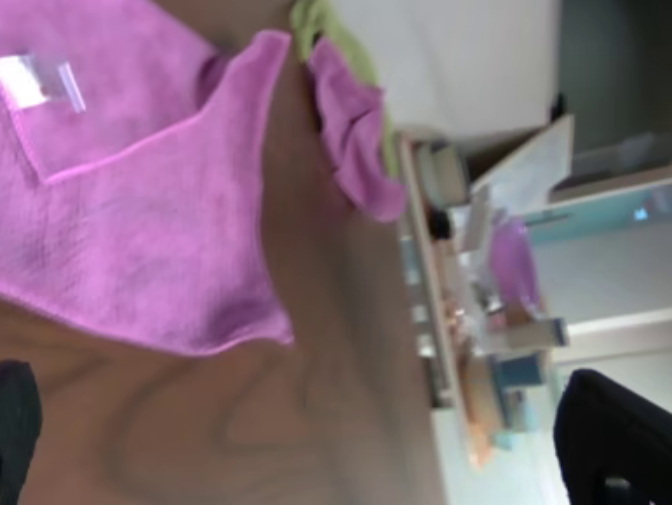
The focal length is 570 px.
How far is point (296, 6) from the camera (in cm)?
70.0
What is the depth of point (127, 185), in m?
0.30
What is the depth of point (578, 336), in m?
3.32
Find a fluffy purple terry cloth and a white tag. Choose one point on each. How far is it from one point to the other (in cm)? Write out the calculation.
Fluffy purple terry cloth: pixel (86, 211), depth ≈ 26.3 cm
White tag: pixel (16, 72), depth ≈ 24.5 cm
Difference across the image ≈ 6.6 cm
Depth difference = 26.3 − 24.5 = 1.8 cm
Straight-line distance = √(difference across the image² + depth difference²) = √(6.6² + 1.8²) = 6.8 cm
